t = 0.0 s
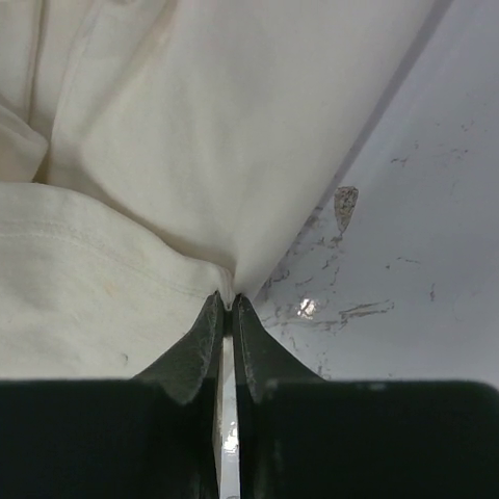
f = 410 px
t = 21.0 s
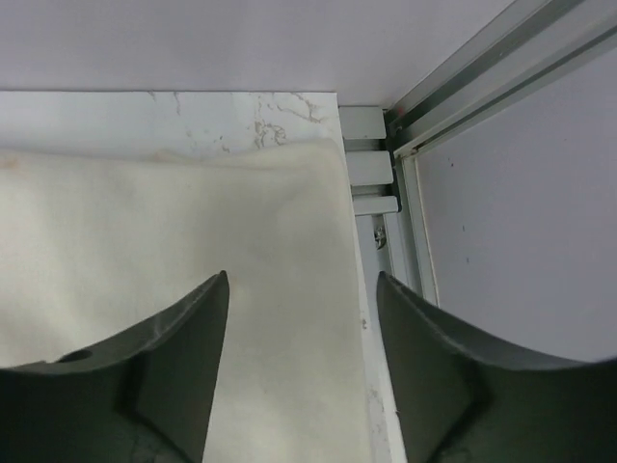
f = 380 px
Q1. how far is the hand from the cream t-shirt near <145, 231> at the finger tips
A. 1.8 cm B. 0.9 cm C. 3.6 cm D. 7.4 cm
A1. D

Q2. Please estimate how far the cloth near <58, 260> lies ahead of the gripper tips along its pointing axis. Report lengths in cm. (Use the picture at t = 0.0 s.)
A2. 1.7 cm

